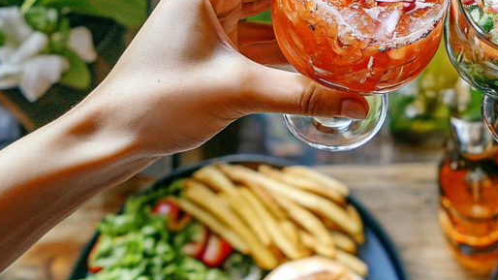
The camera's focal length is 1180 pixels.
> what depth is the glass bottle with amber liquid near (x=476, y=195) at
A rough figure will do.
Estimated at 78 centimetres.
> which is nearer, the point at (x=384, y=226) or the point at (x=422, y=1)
The point at (x=422, y=1) is closer.
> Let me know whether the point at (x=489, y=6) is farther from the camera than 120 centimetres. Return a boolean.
false
